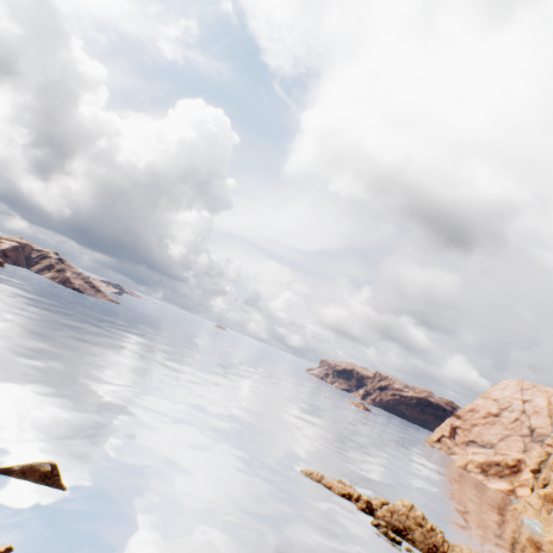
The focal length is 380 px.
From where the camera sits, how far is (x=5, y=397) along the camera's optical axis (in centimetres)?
2631

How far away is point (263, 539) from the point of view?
76.9 feet

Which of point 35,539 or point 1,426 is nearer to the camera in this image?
point 35,539

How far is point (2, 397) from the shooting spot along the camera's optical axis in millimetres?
26134

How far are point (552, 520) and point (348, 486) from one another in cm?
4575

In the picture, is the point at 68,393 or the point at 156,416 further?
the point at 156,416

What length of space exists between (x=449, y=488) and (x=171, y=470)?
5474cm

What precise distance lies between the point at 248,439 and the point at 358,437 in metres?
39.1

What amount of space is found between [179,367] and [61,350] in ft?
85.2

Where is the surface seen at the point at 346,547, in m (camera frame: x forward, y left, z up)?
(27.39, -4.57, -18.71)

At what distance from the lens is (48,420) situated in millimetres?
25947

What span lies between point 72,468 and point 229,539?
9.88 meters

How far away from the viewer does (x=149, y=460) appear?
88.1 ft

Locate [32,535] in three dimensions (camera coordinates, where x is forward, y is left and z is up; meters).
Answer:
(15.27, 10.30, -10.91)

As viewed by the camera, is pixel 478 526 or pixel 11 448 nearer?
pixel 11 448

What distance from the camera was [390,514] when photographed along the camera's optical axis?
3524 centimetres

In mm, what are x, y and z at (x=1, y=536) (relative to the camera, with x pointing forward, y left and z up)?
(14468, 11088, -10482)

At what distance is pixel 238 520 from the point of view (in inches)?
957

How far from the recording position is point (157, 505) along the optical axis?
21.7 meters

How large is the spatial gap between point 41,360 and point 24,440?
1895cm

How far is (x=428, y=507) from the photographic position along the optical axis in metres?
47.4

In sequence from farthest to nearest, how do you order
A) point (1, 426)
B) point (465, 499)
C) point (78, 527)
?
point (465, 499) > point (1, 426) > point (78, 527)

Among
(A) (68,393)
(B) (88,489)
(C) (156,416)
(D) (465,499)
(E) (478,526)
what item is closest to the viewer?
(B) (88,489)
